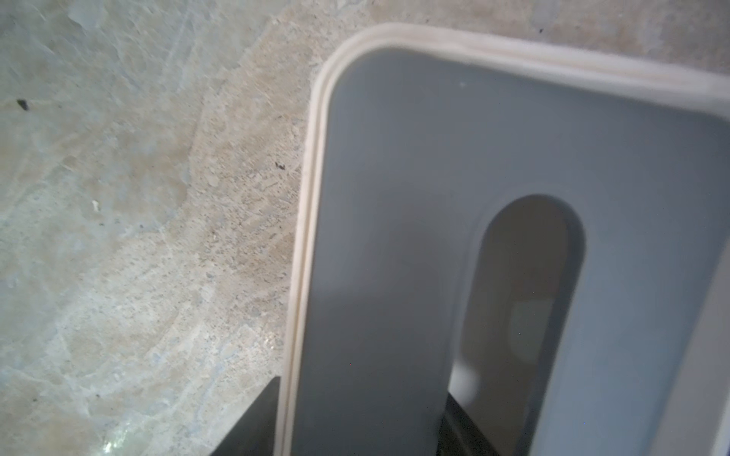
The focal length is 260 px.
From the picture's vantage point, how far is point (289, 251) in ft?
0.40

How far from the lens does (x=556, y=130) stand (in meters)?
0.07

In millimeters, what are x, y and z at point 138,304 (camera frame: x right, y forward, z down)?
(-105, 124, 29)

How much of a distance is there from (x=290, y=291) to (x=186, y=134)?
0.08m

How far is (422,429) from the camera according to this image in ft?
0.25

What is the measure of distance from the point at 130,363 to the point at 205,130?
0.11 meters

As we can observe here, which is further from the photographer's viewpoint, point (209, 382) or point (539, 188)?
point (209, 382)

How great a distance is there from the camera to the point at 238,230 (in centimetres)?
12.0

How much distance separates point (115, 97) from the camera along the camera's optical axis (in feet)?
0.38

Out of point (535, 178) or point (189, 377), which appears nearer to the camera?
point (535, 178)

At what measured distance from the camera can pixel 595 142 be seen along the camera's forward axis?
69 mm

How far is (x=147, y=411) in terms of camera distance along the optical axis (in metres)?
0.13

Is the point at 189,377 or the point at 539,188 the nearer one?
the point at 539,188

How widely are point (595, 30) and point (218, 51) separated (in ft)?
0.54

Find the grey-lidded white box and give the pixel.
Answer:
(394, 197)

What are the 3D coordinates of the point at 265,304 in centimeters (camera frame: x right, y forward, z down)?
(-4.3, 12.3, 2.9)

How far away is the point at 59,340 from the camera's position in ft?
0.41
